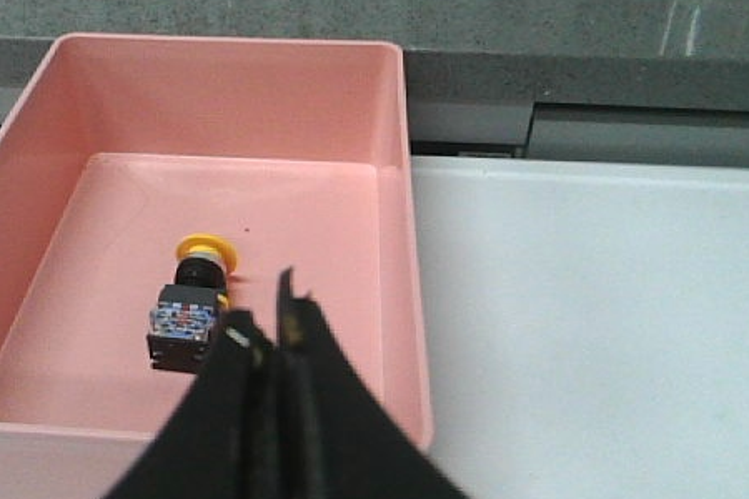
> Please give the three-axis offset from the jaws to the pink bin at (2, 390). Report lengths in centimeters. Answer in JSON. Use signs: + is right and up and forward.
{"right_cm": -14.5, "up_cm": -21.2, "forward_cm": 27.6}
